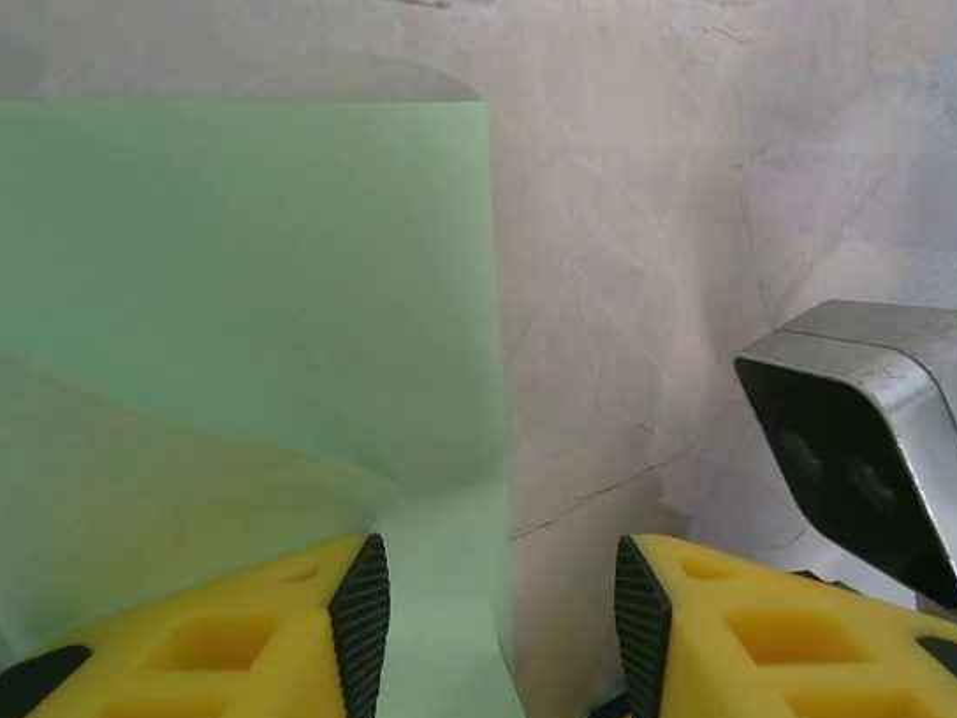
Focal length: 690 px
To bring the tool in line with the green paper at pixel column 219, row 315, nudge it left.
